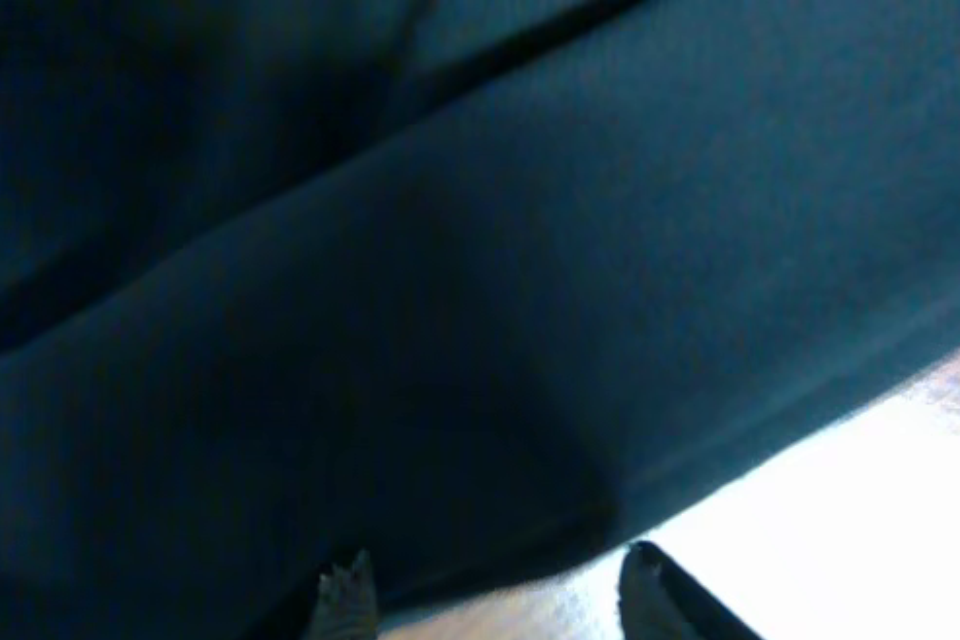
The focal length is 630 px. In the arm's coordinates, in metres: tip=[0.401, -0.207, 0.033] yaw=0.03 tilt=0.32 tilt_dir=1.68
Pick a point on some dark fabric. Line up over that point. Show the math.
Dark fabric: at (466, 358)
Spot straight below the gripper: (499, 493)
Offset right in the image ~ -0.006 m
Offset up in the image ~ 0.028 m
Image right, in the arm's axes = (cos(yaw), sin(yaw)) = (cos(0.03), sin(0.03)) = (1.000, 0.030)
Image up, in the arm's axes = (-sin(yaw), cos(yaw)) = (-0.030, 1.000)
Move = offset right * image right + offset up * image up = -0.006 * (1.000, 0.030) + 0.028 * (-0.030, 1.000) = (-0.007, 0.028) m
Goal = tip + move = (0.401, -0.207) + (-0.007, 0.028) = (0.394, -0.179) m
Length of the move = sqrt((-0.007)**2 + 0.028**2) = 0.029 m
Already lined up (within 0.02 m)? 0.029 >= 0.02, so no
